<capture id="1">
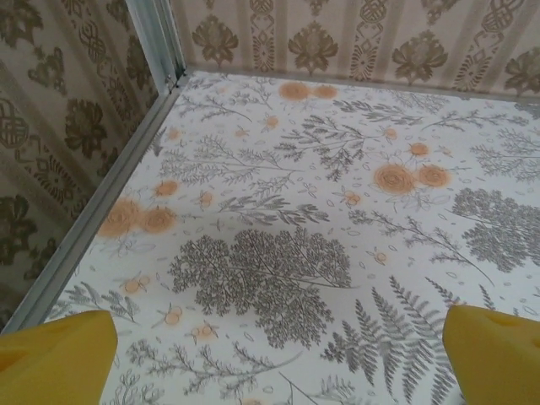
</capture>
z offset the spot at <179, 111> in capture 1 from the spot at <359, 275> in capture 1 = 14 centimetres.
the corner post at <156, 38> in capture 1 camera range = 46 centimetres.
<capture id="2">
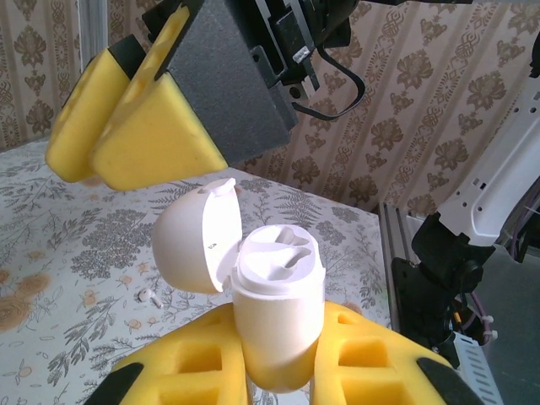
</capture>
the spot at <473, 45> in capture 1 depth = 41 centimetres.
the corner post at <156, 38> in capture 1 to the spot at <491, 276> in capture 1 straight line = 49 centimetres.
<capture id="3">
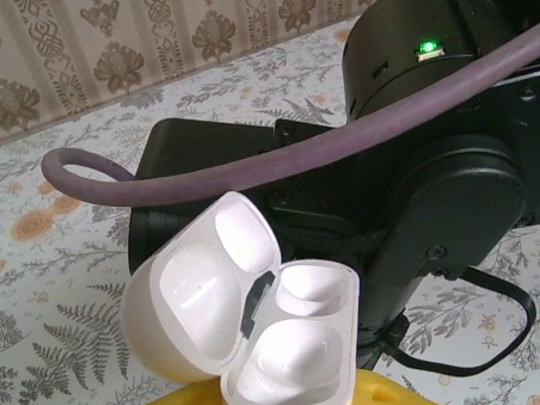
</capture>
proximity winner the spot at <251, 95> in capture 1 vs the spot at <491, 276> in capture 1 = The spot at <491, 276> in capture 1.
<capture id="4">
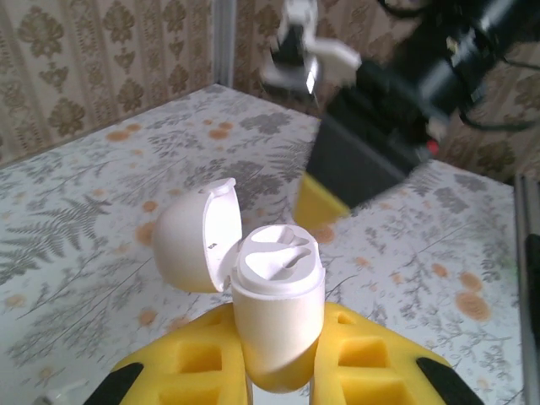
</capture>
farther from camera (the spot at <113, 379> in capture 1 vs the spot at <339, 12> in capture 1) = The spot at <339, 12> in capture 1.
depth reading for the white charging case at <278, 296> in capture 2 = 6 centimetres.
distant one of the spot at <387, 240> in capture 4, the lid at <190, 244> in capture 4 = The spot at <387, 240> in capture 4.
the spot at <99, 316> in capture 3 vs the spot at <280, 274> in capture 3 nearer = The spot at <280, 274> in capture 3.
